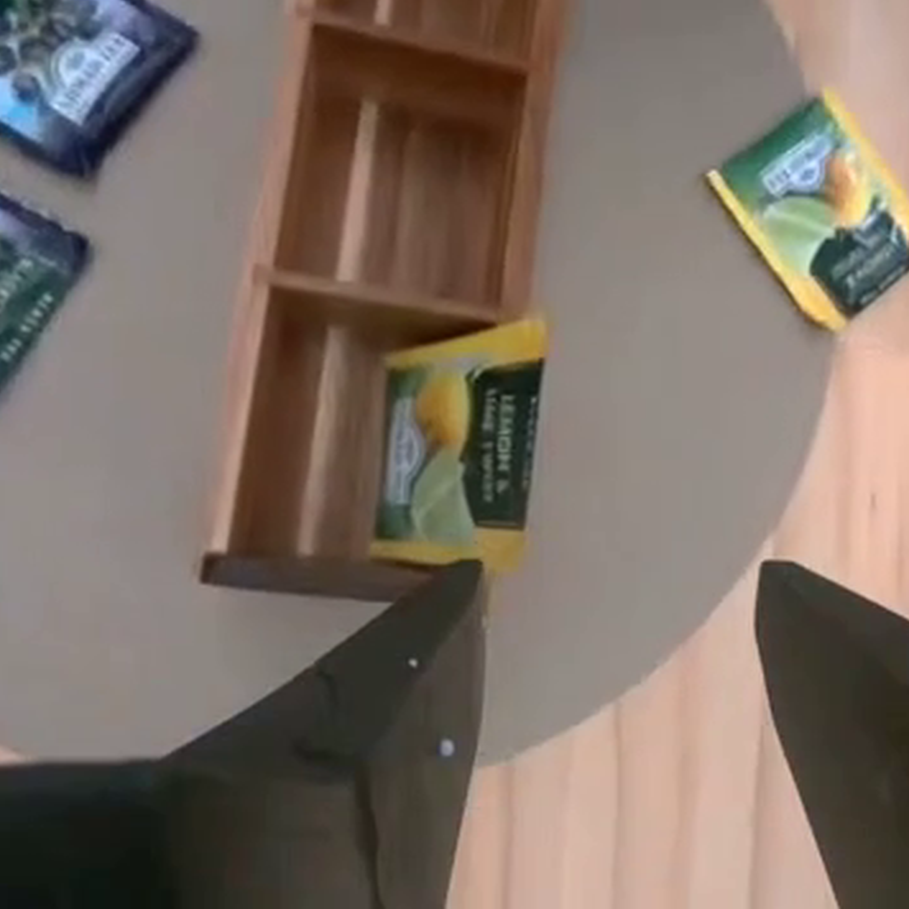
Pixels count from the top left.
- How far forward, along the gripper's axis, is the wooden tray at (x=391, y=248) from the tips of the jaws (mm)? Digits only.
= 183
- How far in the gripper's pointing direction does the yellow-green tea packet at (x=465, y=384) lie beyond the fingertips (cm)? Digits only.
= 12.7
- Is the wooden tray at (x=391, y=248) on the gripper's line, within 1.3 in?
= nope
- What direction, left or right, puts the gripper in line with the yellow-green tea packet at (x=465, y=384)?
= left
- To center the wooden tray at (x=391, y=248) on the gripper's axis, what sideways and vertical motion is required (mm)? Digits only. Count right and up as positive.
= (-65, 22)
